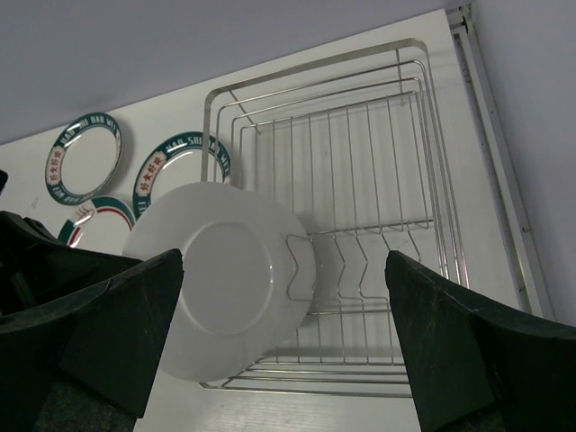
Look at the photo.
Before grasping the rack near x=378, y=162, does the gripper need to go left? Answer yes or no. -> no
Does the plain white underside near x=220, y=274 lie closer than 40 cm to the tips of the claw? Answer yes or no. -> yes
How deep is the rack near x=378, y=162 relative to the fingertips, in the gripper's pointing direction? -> 30.1 cm
